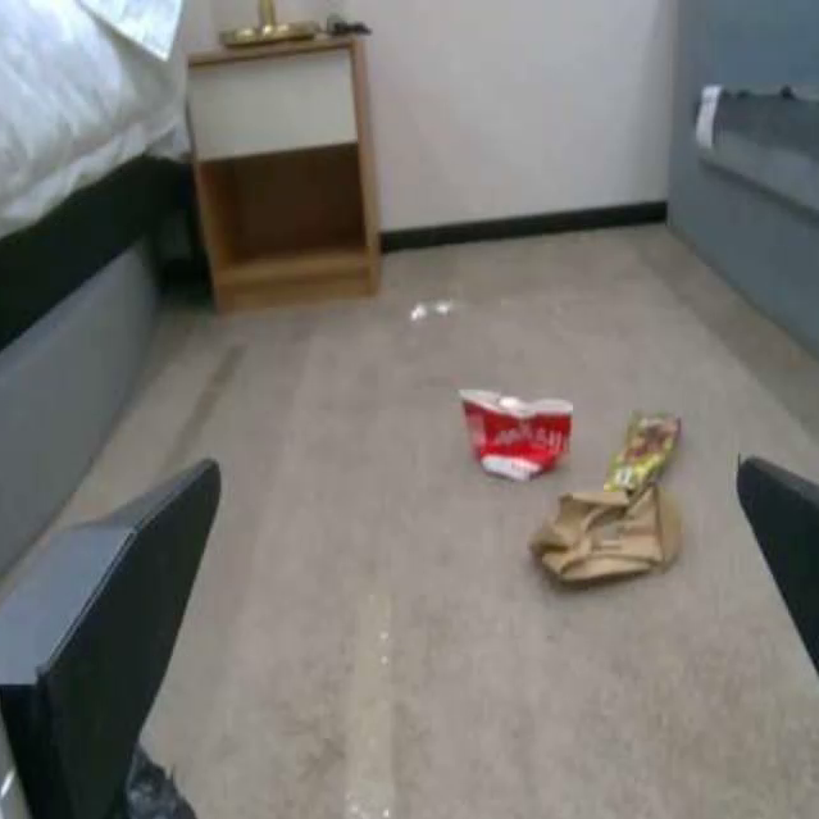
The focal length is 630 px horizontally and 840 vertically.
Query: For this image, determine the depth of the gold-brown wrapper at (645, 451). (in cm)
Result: I'd estimate 87.3 cm.
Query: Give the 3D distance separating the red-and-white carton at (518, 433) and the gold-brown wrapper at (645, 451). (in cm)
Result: ~17.7 cm
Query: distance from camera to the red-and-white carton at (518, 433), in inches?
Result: 34.9 in from the camera.
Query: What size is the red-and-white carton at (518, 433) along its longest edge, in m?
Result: Probably 0.146 m.
